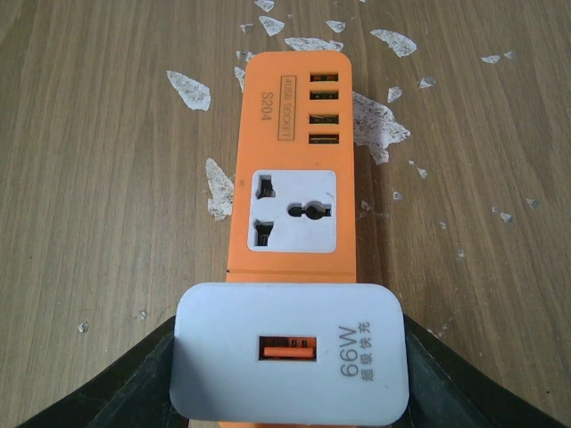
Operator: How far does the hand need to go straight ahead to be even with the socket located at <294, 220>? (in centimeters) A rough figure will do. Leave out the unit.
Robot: 5
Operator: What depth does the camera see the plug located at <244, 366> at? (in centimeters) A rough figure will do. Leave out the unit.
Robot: 7
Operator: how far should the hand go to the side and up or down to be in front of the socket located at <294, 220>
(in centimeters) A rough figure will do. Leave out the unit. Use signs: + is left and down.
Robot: [0, -1]
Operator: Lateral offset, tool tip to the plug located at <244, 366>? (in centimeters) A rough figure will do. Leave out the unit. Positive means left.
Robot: 1
